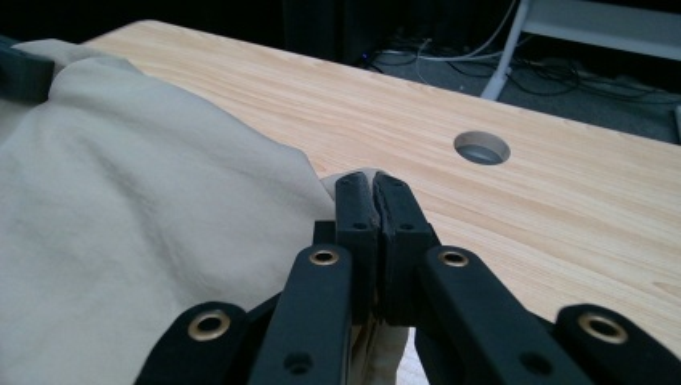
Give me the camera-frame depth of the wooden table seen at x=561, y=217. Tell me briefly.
10.3 inches.

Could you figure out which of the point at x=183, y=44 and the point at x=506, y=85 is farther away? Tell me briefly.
Looks like the point at x=506, y=85.

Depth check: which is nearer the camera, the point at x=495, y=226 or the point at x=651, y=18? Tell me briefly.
Should be the point at x=495, y=226.

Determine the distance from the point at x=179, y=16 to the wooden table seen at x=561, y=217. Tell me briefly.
Looks like 55.3 inches.

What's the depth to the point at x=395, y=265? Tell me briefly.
3.1 inches or so.

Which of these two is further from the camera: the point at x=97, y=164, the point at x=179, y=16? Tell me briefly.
Looks like the point at x=179, y=16.

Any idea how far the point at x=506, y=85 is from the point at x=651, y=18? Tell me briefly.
~23.4 inches

